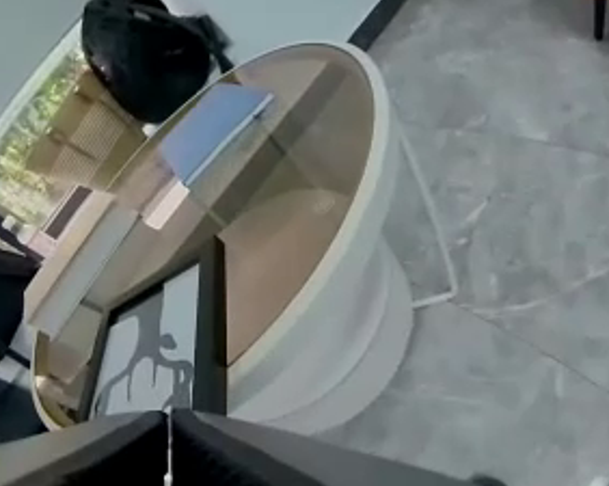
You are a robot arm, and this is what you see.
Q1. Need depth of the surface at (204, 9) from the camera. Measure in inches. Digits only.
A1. 32.8

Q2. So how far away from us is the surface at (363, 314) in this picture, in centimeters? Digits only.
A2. 47.6

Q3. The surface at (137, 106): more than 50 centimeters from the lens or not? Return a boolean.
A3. true

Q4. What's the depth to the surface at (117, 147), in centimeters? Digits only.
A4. 83.5

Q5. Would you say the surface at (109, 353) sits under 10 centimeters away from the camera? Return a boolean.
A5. false

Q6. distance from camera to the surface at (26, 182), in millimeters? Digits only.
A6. 868

